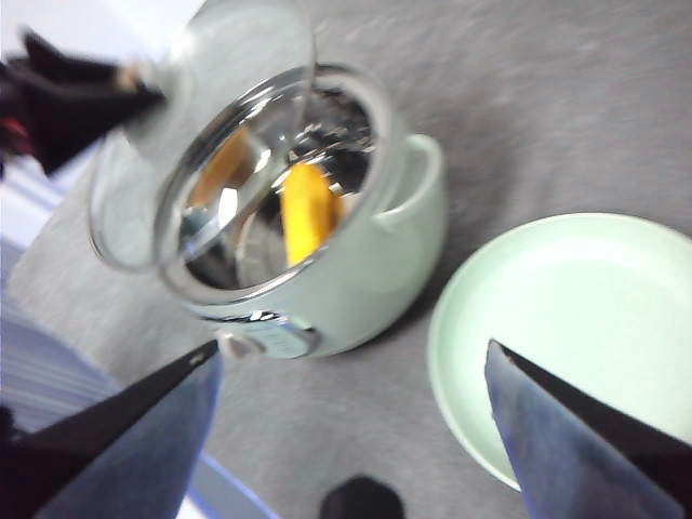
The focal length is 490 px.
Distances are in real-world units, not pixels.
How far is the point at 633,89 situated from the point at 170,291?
1.380 ft

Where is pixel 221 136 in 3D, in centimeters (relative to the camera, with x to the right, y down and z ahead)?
(-12.5, -11.4, 45.7)

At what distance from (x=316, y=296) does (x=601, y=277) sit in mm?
205

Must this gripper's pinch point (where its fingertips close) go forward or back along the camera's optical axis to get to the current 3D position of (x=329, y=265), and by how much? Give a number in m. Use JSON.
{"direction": "forward", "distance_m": 0.196}

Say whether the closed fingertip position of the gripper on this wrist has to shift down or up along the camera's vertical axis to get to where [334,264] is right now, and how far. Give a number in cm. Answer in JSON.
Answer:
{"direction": "up", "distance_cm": 2.2}

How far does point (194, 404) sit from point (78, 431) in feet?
0.096

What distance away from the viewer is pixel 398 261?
0.365 meters

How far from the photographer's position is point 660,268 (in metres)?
0.330

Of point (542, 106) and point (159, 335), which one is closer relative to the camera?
point (542, 106)

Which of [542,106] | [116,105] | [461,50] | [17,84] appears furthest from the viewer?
[461,50]

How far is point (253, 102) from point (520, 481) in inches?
16.15

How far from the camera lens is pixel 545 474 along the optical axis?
0.100 metres

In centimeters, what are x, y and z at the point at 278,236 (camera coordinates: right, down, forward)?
(-7.7, -2.2, 49.4)

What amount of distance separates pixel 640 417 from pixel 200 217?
0.372 metres

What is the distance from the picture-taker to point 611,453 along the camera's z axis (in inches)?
3.14

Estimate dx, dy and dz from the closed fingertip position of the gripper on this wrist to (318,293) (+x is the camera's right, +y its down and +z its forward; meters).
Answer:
(-0.025, -0.001, 0.209)

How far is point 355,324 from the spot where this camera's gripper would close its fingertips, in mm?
247

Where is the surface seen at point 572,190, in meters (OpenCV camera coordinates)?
(0.179, -0.055, 0.403)

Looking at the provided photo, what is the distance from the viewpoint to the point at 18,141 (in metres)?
0.333

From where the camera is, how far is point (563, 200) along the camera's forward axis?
0.402 metres

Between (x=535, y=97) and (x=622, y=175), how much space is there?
0.412ft

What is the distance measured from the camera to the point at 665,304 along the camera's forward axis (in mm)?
323

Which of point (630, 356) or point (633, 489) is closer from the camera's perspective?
point (633, 489)

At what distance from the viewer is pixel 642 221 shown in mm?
335

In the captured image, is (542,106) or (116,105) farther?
(542,106)

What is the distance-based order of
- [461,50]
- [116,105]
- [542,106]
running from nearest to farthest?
[116,105] < [542,106] < [461,50]

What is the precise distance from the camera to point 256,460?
434 mm
